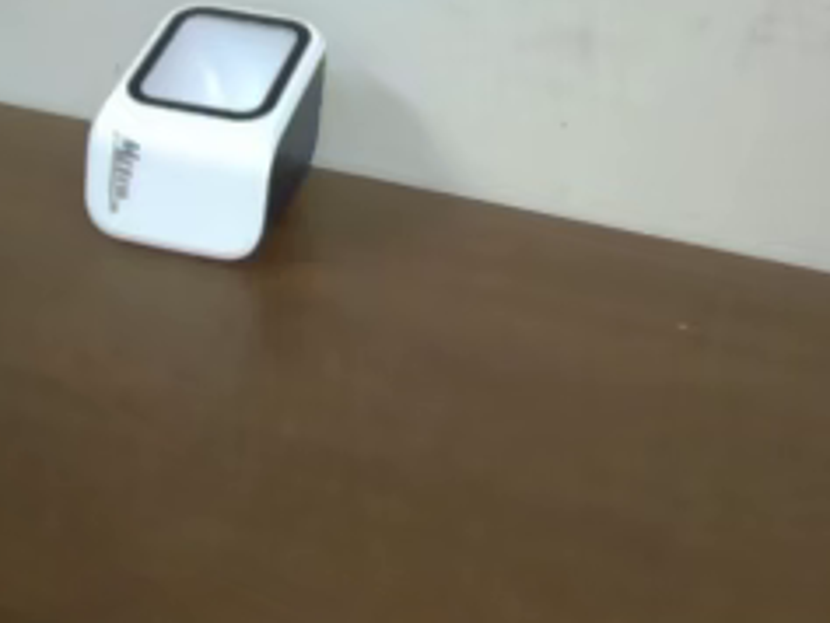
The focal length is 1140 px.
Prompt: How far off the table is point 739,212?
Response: 23 mm

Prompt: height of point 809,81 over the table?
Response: 100 mm

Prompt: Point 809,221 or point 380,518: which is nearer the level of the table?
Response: Point 380,518

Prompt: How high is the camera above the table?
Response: 252 mm

